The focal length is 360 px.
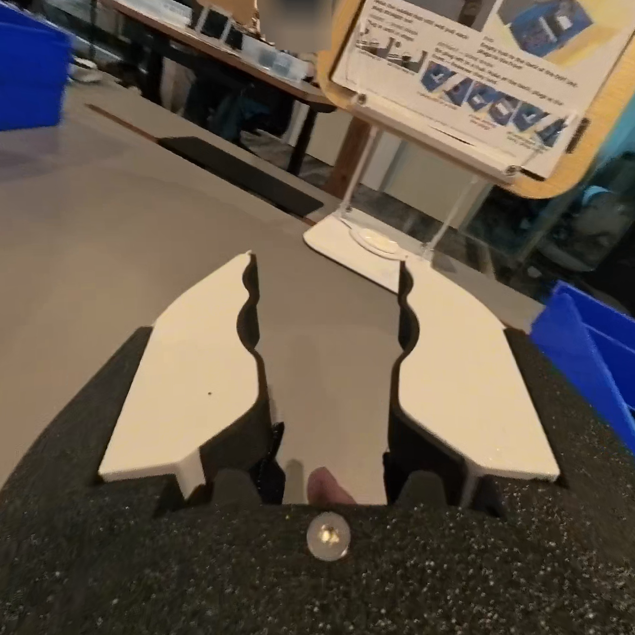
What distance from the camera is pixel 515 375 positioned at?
0.254 feet

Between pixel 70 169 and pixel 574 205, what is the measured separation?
4.00m

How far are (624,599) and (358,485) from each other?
180 mm

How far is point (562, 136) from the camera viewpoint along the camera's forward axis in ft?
1.26

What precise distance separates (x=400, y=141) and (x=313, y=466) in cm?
383.2

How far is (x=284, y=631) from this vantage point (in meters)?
0.04

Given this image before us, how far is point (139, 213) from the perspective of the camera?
1.150ft

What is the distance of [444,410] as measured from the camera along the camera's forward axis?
0.232 feet

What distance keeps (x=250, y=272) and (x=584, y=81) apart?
1.544 ft

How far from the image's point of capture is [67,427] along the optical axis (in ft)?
0.23

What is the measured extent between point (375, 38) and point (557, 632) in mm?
509

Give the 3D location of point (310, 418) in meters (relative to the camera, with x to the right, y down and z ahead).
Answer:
(-0.003, 0.064, 0.240)

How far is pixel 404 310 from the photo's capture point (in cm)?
10.0

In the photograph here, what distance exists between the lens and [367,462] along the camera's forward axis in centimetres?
22.9

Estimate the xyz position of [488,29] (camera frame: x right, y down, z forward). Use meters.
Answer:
(0.192, -0.322, 0.371)

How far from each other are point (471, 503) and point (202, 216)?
388mm

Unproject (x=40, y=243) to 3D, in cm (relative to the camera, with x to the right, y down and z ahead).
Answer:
(-20.4, -5.6, 27.0)

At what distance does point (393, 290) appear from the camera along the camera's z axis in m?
0.42
